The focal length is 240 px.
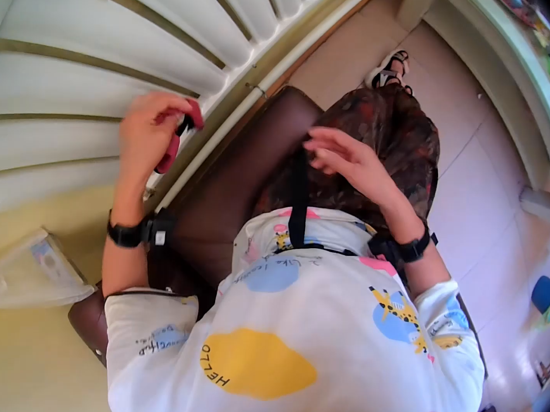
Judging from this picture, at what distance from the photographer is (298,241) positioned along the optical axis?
0.384m

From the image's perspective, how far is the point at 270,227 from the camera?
0.423 m

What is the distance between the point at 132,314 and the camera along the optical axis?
0.234 m

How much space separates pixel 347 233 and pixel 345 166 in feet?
0.487

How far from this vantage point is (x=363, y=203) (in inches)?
16.94

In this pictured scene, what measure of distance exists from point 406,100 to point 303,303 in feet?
2.127

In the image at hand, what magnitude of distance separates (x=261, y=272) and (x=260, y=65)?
0.628 metres

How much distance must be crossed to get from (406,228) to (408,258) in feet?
0.171

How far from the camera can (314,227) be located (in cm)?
39.9

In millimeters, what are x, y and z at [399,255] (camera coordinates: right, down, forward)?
(192, 73, 323)

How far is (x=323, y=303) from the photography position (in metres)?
0.225

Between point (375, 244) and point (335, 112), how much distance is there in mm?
260

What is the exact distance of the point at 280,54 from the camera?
63.9 cm

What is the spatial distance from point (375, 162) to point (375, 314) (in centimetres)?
18.6

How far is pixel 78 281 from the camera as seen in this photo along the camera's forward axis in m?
0.387

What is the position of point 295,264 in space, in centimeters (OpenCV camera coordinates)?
(2.6, 7.1, 28.3)

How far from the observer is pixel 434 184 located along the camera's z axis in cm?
48.0

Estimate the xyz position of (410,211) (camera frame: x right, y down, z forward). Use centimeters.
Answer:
(19.1, 0.7, 29.6)
